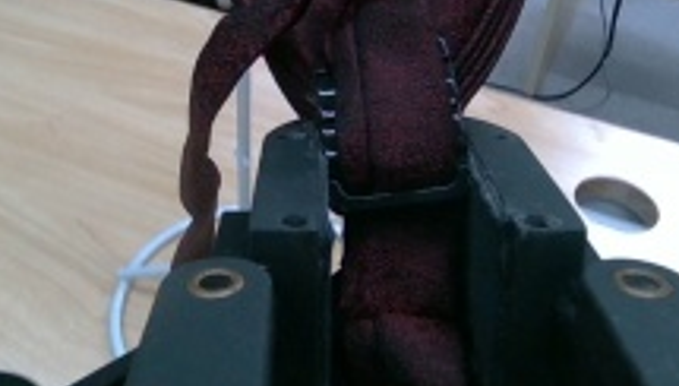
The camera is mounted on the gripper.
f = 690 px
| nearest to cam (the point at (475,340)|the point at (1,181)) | point at (475,340) |
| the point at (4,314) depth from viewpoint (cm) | 33.1 |
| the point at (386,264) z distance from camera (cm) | 9.3 |
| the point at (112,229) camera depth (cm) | 37.5 |
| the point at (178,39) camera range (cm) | 52.5 |
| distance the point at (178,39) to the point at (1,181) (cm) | 18.3 |
